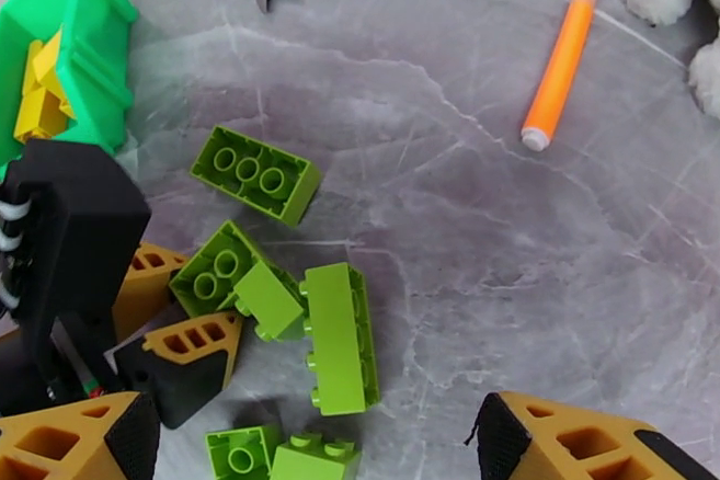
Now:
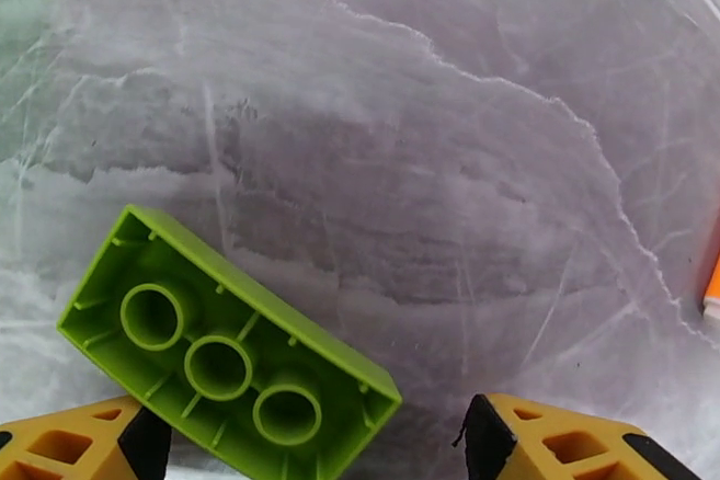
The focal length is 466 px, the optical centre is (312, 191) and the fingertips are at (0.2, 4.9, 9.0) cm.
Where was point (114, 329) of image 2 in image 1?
[211, 168]
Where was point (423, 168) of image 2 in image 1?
[339, 99]
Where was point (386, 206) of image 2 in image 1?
[325, 115]
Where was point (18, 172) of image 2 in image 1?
[180, 132]
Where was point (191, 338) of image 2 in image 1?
[238, 162]
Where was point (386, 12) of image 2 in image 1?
[325, 46]
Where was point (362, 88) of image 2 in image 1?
[315, 75]
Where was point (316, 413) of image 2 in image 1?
[281, 177]
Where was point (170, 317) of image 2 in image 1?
[231, 157]
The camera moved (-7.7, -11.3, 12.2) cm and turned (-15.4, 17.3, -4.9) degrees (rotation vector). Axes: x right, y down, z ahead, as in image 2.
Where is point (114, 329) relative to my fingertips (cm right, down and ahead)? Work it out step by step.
In image 1: (211, 168)
Lens distortion: small
Without the rotation = (211, 168) rotated by (15.4, -17.3, 4.9) degrees = (45, 8)
Parallax in y = 8 - 329 = -321 px
Pixels from centre = 8 - 191 = -183 px
Depth = (focal length * move down - pixels from centre * move ahead) / parallax = (466 * (-11.3) - (-183) * 12.2) / (-321) = (-5265.8 - (-2232.6)) / (-321) = -3033.2 / (-321) = 9.4 cm
Right of the camera ≈ -4.5 cm
Down from the camera ≈ 3.1 cm
Offset = (right, down, depth) - fingertips = (-4.5, 3.1, 9.4) - (0.2, 4.9, 9.0) = (-4.7, -1.8, 0.4) cm
Between the fingers? maybe
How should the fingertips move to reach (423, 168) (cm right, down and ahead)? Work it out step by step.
In image 1: (339, 99)
Lens distortion: small
Without the rotation = (339, 99) rotated by (15.4, -17.3, 4.9) degrees = (206, -51)
Parallax in y = -51 - 168 = -219 px
Pixels from centre = -51 - 191 = -242 px
Depth = (focal length * move down - pixels from centre * move ahead) / parallax = (466 * (-11.3) - (-242) * 12.2) / (-219) = (-5265.8 - (-2952.4)) / (-219) = -2313.4 / (-219) = 10.6 cm
Right of the camera = (x - centre x) * depth / focal length = (423 - 312) * 10.6 / 466 = 2.5 cm
Down from the camera = (y - centre y) * depth / focal length = (168 - 191) * 10.6 / 466 = -0.5 cm
Offset = (right, down, depth) - fingertips = (2.5, -0.5, 10.6) - (0.2, 4.9, 9.0) = (2.3, -5.4, 1.6) cm
Between the fingers? no
